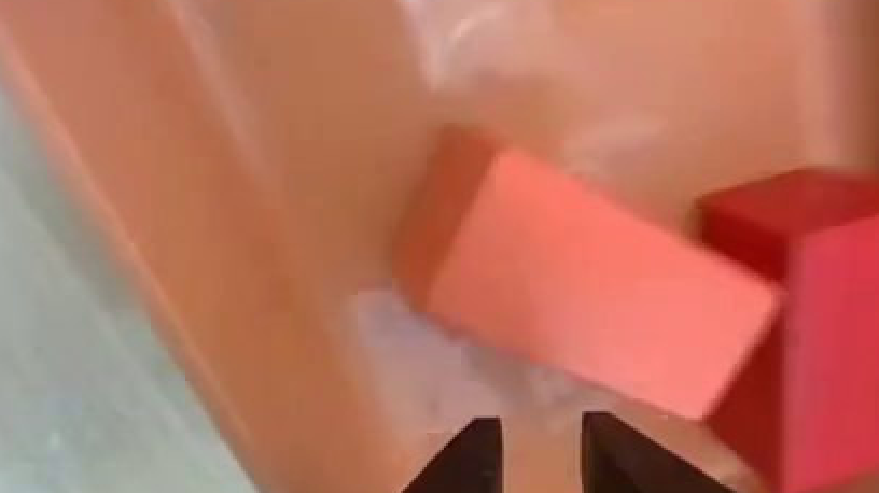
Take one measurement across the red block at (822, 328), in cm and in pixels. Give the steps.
Physical span ≈ 6.9 cm
Endpoints: (814, 170), (830, 484)
Span in pixels = √((830 − 814)² + (484 − 170)²) = 314 px
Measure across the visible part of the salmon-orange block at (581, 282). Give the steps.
Physical span ≈ 2.8 cm
Endpoints: (547, 362), (616, 204)
Span in pixels = √((616 − 547)² + (362 − 204)²) = 172 px
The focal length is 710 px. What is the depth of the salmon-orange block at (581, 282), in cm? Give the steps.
Depth = focal length × physical span ÷ span in pixels = 710 × 2.8 ÷ 172 = 11.6 cm
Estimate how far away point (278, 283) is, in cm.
12.7
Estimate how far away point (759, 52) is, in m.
0.137
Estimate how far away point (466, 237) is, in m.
0.105
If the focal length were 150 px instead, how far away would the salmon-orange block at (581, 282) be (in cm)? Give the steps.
Depth = focal length × physical span ÷ span in pixels = 150 × 2.8 ÷ 172 = 2.4 cm
